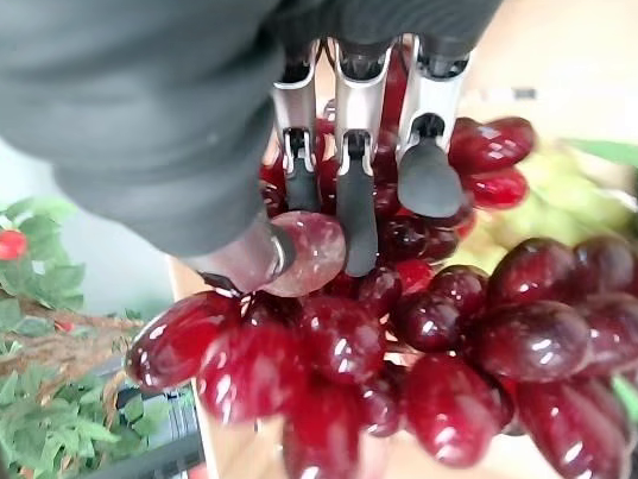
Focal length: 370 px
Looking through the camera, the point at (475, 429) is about 9.4 cm away.
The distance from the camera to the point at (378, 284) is 11.7 cm.
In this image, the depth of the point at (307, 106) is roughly 12.7 cm.
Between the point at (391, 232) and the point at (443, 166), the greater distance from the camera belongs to the point at (391, 232).
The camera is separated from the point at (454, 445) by 9.5 cm.
